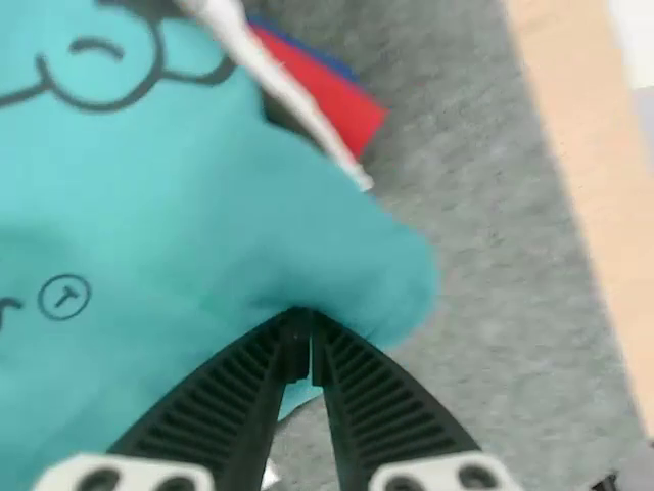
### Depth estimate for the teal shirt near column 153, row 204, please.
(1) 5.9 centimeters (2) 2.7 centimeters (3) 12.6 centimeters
3

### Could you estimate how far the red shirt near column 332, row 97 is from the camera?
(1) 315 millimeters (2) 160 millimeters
2

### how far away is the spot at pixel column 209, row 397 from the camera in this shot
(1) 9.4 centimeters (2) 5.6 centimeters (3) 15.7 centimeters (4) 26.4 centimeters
1

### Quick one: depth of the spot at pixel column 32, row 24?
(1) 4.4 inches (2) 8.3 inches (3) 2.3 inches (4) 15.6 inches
1

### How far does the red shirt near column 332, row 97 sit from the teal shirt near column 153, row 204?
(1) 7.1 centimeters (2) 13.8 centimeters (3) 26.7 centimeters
1

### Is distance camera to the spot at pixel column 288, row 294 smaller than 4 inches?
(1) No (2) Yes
1

